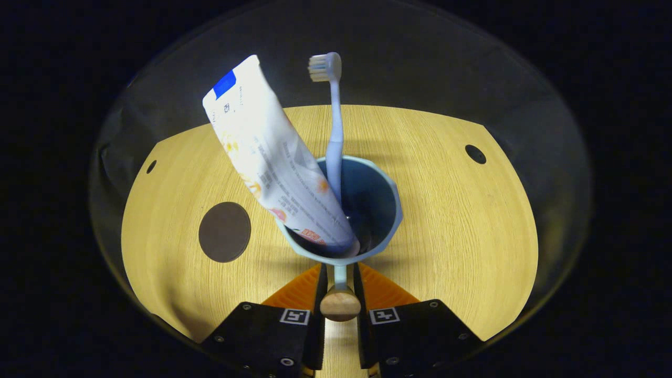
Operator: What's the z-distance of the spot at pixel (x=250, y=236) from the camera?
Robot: Estimated at 8.5 inches.
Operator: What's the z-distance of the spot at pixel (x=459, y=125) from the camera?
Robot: Estimated at 13.1 inches.
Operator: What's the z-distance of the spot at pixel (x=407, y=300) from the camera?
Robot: Estimated at 2.8 inches.
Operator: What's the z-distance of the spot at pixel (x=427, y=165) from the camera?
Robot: Estimated at 10.6 inches.
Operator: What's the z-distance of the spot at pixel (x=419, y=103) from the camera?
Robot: Estimated at 12.8 inches.
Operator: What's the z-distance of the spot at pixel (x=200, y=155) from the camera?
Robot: Estimated at 12.0 inches.
